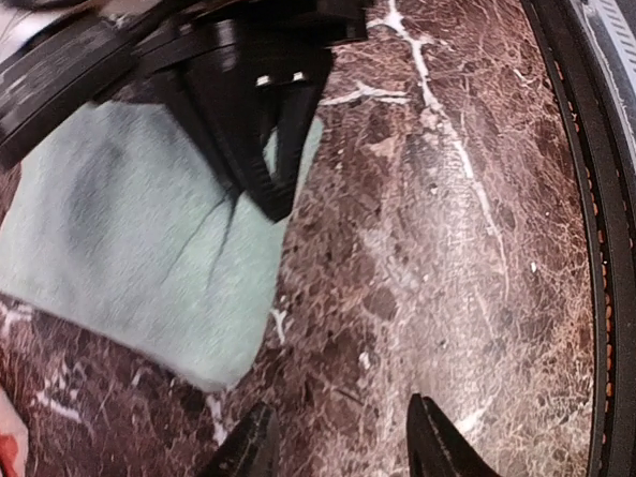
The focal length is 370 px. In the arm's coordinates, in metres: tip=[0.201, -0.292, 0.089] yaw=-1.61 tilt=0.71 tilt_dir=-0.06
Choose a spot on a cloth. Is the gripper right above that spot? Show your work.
Cloth: at (124, 241)
Going straight down, the gripper lands at: (339, 379)
Offset right in the image ≈ -0.111 m
Offset up in the image ≈ 0.065 m
Image right, in the arm's axes = (cos(yaw), sin(yaw)) = (cos(-1.61), sin(-1.61)) = (-0.039, -0.999)
Image up, in the arm's axes = (-sin(yaw), cos(yaw)) = (0.999, -0.039)
Move = offset right * image right + offset up * image up = -0.111 * (-0.039, -0.999) + 0.065 * (0.999, -0.039) = (0.069, 0.108) m
New position = tip + move = (0.201, -0.292) + (0.069, 0.108) = (0.270, -0.184) m
Length of the move = sqrt(0.069^2 + 0.108^2) = 0.128 m
Lined up (within 0.02 m)? 0.128 >= 0.02, so no
